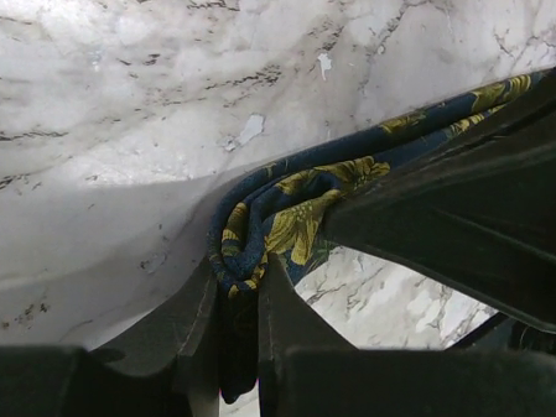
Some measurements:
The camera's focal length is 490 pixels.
> Under 11 centimeters from the camera, point (243, 212)? (Y/N)
N
> Tell me the distance between point (243, 212) and point (193, 107). [centimetres] Round it. Leave out the unit.
3
> What's the z-distance of point (193, 107) from the camera? [centimetres] Round it. Leave out the unit.
14
> What is the distance between the camera and point (400, 281)? [centimetres] Round it. Leave out the unit.
26
> how much deeper in the frame is point (523, 281) than point (16, 62)
[centimetres] Round it. Leave out the unit.
5
> the depth at point (499, 35)? [centimetres] Round it. Leave out the unit.
27
